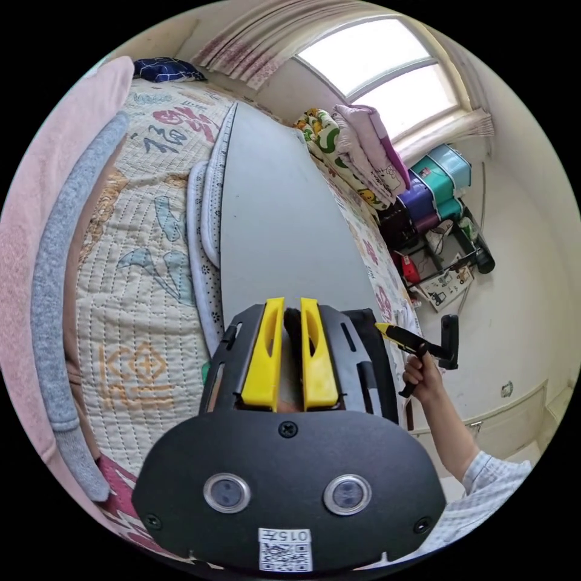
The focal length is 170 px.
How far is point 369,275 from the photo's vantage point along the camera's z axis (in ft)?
1.875

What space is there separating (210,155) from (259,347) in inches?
14.53

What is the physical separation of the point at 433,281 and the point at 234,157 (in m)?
2.237

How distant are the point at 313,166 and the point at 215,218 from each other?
712mm

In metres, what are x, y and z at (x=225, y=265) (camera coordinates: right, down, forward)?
(-0.071, -0.033, 0.171)

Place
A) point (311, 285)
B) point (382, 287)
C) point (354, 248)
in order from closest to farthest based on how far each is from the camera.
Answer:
point (311, 285) < point (354, 248) < point (382, 287)

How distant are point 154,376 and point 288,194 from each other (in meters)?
0.394

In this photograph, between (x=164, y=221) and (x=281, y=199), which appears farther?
(x=281, y=199)

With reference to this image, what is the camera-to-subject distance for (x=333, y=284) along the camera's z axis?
31.8 centimetres

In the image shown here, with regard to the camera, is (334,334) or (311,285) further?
(311,285)

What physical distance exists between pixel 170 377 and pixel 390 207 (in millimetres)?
1964

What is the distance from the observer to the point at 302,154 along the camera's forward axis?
0.648 metres

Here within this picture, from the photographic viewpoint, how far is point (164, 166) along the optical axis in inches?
6.62

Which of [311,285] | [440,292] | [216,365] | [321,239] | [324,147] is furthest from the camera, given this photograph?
[440,292]

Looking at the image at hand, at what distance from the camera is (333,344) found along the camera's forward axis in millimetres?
83

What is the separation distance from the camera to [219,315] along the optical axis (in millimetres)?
161

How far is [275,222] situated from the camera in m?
0.263

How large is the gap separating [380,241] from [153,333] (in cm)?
133.6

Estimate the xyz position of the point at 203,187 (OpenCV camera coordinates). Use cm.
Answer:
(-13.3, -16.3, 20.3)

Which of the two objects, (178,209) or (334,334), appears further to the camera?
(178,209)

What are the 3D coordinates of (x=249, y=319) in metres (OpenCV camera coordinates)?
(-0.025, 0.014, 0.098)

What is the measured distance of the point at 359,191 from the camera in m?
1.095

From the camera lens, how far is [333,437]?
4.2 cm
